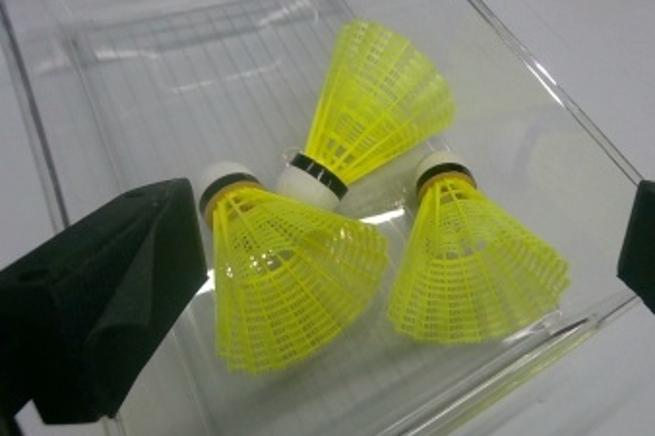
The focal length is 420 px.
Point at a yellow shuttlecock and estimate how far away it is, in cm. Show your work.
Location: (481, 283)
Edge pixels: (410, 241), (564, 273)
Apparent span = √((564 - 410)² + (273 - 241)²) = 157 px
Real span ≈ 5.9 cm
Depth = focal length × real span / apparent span = 420 × 5.9 / 157 = 15.8 cm
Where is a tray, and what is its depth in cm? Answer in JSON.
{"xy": [169, 76], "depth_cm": 21.6}
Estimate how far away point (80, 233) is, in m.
0.062
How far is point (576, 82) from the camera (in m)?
0.268
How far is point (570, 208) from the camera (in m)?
0.220
